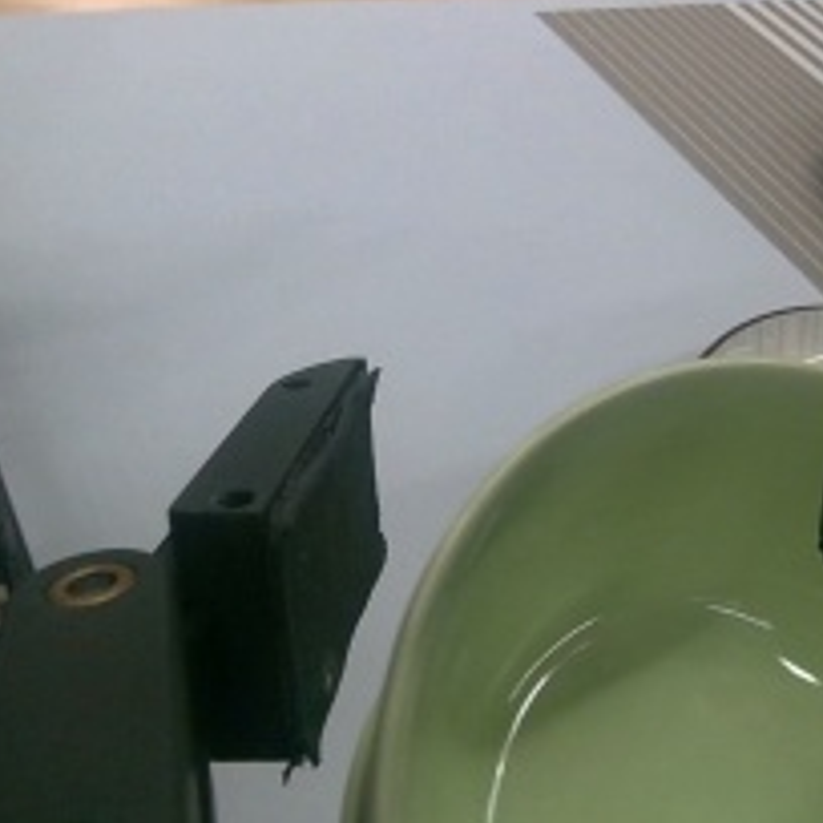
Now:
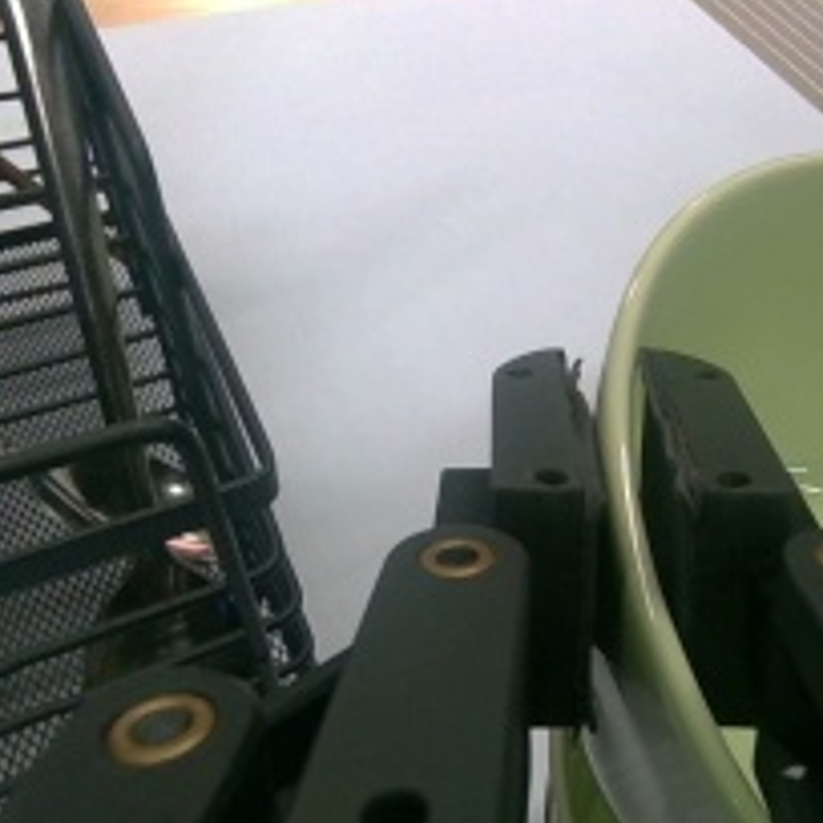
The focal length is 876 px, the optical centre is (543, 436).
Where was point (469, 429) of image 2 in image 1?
hidden
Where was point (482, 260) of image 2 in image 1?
[332, 289]
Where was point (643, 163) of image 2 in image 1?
[505, 198]
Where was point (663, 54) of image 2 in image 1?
[531, 91]
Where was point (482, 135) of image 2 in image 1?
[340, 160]
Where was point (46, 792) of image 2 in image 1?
on the gripper
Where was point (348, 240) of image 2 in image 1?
[188, 262]
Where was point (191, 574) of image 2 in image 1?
out of view
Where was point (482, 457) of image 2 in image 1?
hidden
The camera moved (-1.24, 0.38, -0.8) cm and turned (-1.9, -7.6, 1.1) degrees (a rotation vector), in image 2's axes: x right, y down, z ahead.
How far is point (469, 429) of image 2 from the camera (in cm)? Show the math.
Same point in image 1: hidden, so can't triangulate
Depth by eye: about 28.4 cm
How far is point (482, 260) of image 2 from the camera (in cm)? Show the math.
Same point in image 1: (332, 289)
Lens distortion: small
Corrected for the turn = (332, 289) rotated by (1.9, 7.6, -1.1) degrees = (448, 266)
Parallax in x = 448 - 482 = -34 px
Pixels from centre = 448 - 543 = -95 px
Depth = (focal length * move right - pixels from centre * move ahead) / parallax = (876 * (-1.24) - (-95) * (-0.8)) / (-34) = (-1086.24 - 76) / (-34) = -1162.24 / (-34) = 34.2 cm
